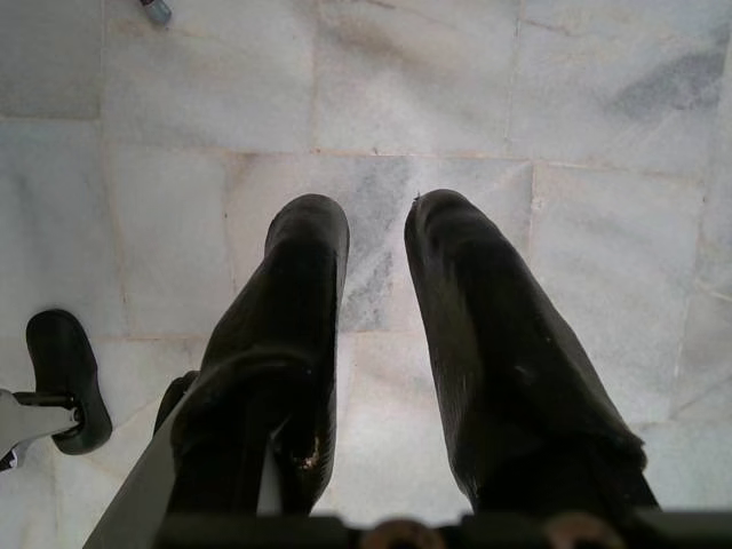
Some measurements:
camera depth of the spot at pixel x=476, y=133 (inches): 26.2
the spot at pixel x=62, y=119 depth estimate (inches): 23.8
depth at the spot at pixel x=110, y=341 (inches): 24.9
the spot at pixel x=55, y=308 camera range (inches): 24.5
